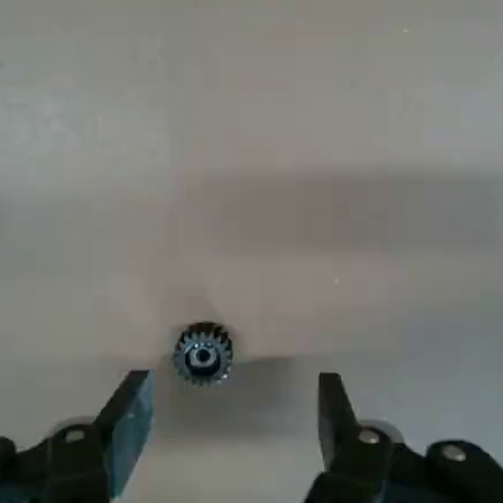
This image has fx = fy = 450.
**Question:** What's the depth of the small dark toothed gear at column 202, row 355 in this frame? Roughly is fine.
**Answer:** The depth is 17 cm.

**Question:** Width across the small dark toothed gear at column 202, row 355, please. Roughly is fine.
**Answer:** 2 cm

